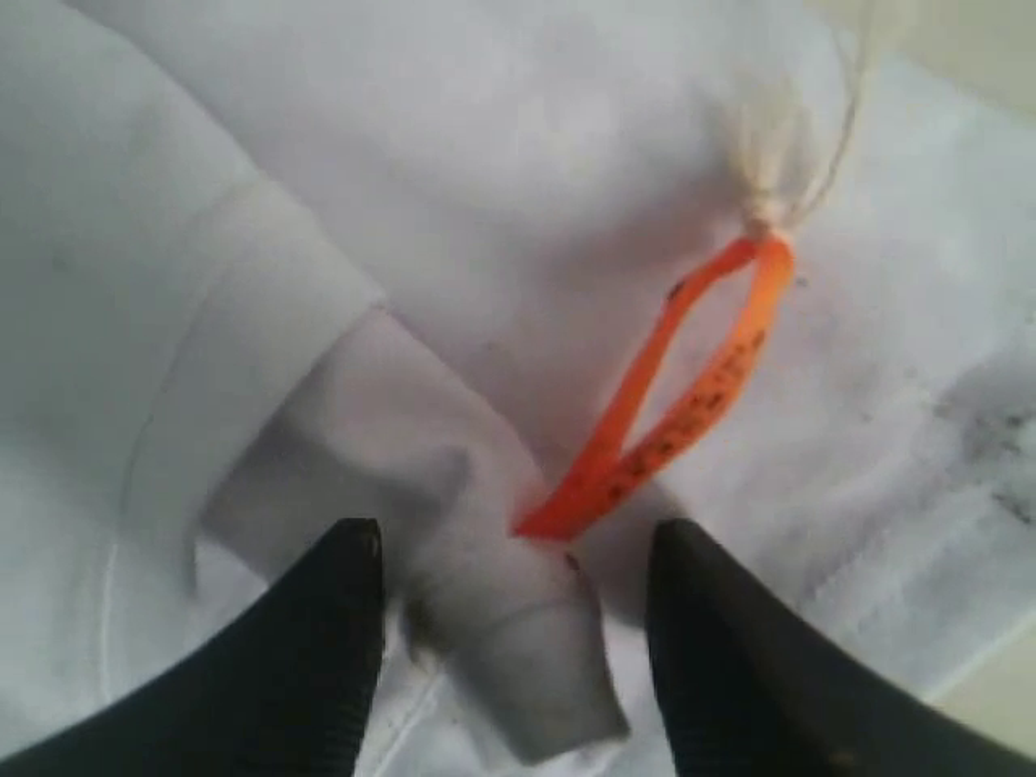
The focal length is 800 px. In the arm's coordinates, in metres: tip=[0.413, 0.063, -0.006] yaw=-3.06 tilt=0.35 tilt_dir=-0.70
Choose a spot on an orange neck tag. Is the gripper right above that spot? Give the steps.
Orange neck tag: at (708, 399)
Going straight down, the gripper lands at: (512, 569)
Gap right in the picture: about 0.027 m
Gap up in the picture: about 0.026 m
Picture right, in the arm's axes = (cos(yaw), sin(yaw)) = (cos(-3.06), sin(-3.06)) = (-0.997, -0.082)
Picture up, in the arm's axes = (-sin(yaw), cos(yaw)) = (0.082, -0.997)
Move = gap right * picture right + gap up * picture up = 0.027 * (-0.997, -0.082) + 0.026 * (0.082, -0.997) = (-0.025, -0.028) m
Target = tip + move = (0.413, 0.063) + (-0.025, -0.028) = (0.388, 0.035) m
Distance to move = sqrt((-0.025)^2 + (-0.028)^2) = 0.038 m
Lined up (within 0.02 m)? 0.038 >= 0.02, so no
